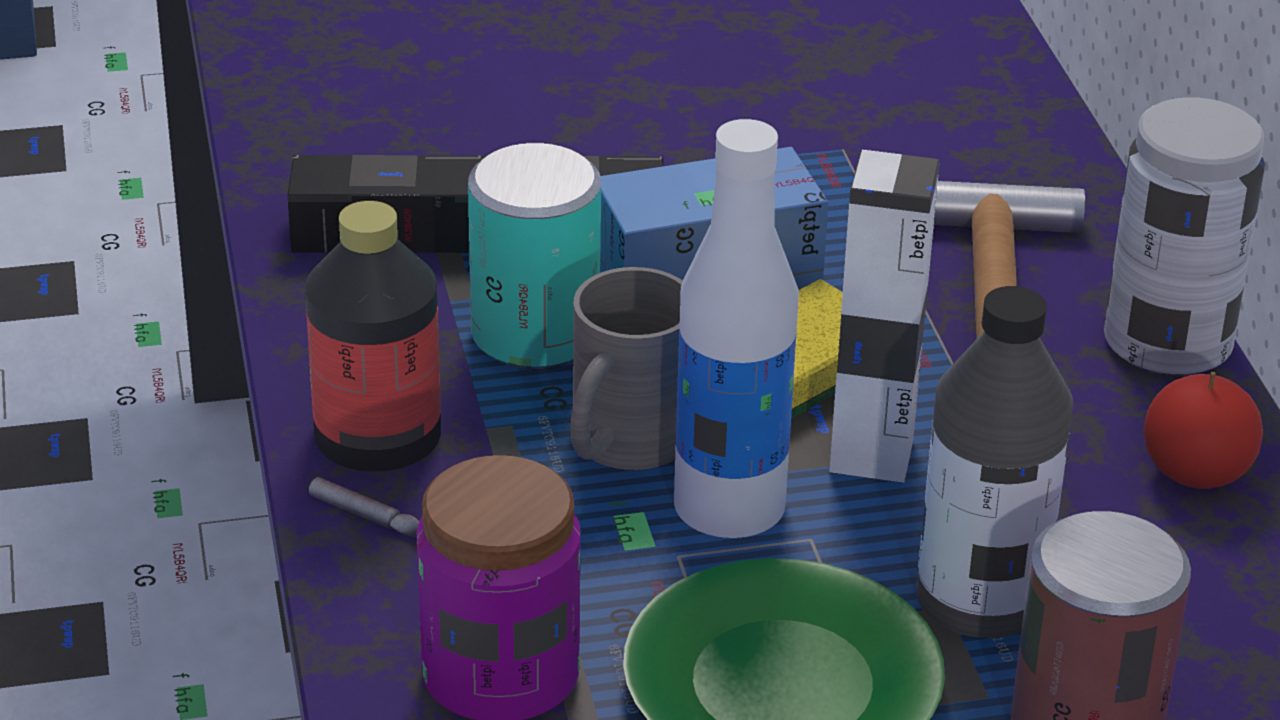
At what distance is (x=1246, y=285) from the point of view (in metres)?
2.16

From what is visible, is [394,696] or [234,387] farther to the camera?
[234,387]

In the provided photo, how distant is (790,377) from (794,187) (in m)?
0.22

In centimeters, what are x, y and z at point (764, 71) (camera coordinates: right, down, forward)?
(8.3, -19.2, 189.3)

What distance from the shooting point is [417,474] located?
1543 mm

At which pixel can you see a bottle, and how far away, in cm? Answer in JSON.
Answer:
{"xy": [373, 346], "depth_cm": 149.4}

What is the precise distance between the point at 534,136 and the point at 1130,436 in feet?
1.50

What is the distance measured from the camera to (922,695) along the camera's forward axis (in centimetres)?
138.9

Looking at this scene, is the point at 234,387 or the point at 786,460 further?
the point at 234,387

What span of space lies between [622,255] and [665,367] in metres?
0.13

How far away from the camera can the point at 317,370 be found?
152.2 cm

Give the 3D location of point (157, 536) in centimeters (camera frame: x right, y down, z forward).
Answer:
(-43.7, 16.0, 258.2)

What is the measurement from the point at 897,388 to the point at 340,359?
29.5 centimetres

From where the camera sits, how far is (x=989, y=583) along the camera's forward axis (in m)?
1.42

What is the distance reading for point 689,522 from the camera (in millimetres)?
1511

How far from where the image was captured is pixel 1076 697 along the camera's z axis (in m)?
1.33

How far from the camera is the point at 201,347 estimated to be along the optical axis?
2.71 meters

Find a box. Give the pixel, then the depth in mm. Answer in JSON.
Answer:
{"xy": [883, 313], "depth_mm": 1481}

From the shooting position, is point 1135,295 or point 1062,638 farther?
point 1135,295
